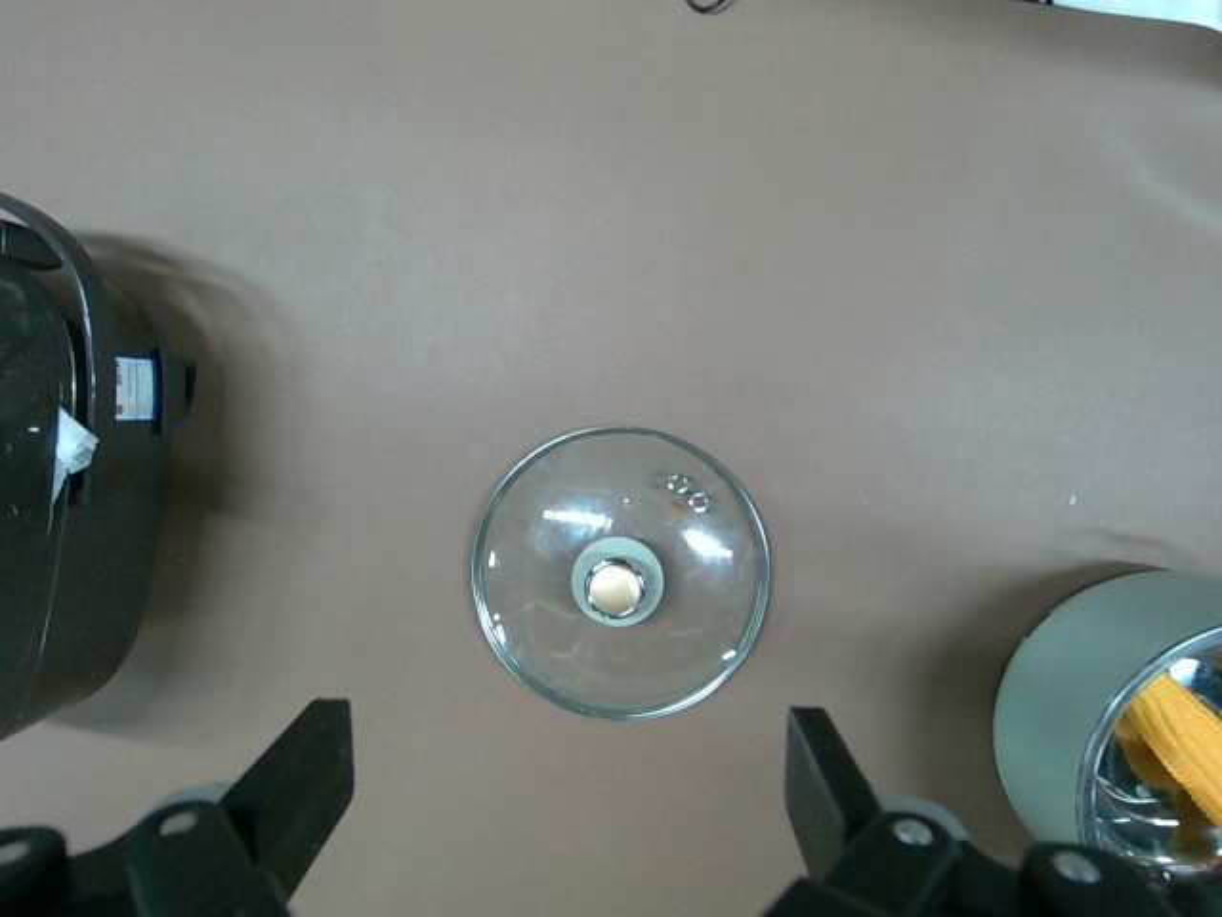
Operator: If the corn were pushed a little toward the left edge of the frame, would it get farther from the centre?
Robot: No.
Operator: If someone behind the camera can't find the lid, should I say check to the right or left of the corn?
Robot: Left.
